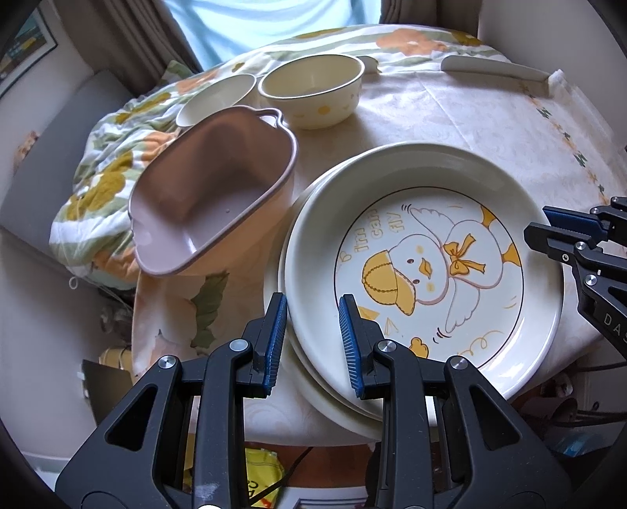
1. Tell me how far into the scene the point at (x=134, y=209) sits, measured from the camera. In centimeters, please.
19.0
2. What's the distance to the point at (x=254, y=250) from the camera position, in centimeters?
20.3
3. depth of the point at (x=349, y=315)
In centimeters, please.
9.6
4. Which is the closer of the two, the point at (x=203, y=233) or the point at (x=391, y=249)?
point at (x=391, y=249)
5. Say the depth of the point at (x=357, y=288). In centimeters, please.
13.6
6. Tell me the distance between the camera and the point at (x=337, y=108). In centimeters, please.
22.1
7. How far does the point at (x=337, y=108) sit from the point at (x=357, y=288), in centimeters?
18.6
